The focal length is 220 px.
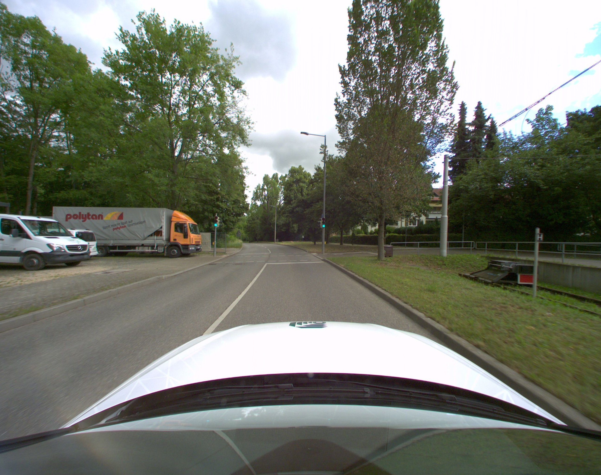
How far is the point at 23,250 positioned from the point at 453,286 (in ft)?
52.0

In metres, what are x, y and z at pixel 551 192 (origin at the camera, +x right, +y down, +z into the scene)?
(18.58, -3.22, 16.95)

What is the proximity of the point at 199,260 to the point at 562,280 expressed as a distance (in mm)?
18354

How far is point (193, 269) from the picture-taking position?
36.8ft

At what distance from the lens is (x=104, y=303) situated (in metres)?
5.41

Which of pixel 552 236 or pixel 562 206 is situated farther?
pixel 552 236

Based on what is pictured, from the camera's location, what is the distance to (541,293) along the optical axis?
7.86 meters

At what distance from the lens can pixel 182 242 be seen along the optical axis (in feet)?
53.3

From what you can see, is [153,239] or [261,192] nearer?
[153,239]

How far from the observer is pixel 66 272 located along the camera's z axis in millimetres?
9233

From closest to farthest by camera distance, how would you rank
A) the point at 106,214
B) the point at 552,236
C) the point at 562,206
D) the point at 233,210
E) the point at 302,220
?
the point at 106,214, the point at 562,206, the point at 552,236, the point at 233,210, the point at 302,220

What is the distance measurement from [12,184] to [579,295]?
42.7 m

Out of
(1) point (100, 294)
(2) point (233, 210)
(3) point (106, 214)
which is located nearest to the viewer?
(1) point (100, 294)

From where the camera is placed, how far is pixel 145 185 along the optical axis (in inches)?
657

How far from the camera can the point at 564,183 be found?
53.1 ft

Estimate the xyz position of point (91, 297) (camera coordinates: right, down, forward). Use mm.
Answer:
(-5163, 1458, 5442)

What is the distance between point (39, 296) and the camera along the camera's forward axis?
5.37 m

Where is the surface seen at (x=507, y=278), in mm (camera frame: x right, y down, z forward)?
(9375, 1920, 10396)

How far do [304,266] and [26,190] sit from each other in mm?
38619

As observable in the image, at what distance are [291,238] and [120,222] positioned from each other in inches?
1879

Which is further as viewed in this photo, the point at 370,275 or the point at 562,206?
the point at 562,206

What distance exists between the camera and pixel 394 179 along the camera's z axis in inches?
424

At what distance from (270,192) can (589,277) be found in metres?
63.5
